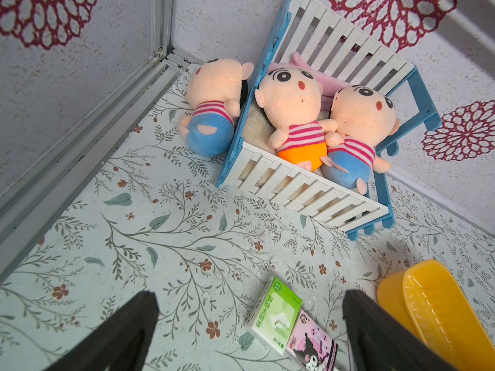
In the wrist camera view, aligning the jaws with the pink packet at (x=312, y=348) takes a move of 7.7 centimetres right and 22.9 centimetres down.
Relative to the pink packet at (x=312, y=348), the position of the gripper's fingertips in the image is higher.
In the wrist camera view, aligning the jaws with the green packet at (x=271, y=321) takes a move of 2.0 centimetres right and 18.6 centimetres down.
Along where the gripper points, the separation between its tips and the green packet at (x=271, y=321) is 10.5 centimetres.
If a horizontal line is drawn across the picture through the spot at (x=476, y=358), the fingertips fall above it.
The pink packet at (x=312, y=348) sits 28.4 centimetres from the camera.
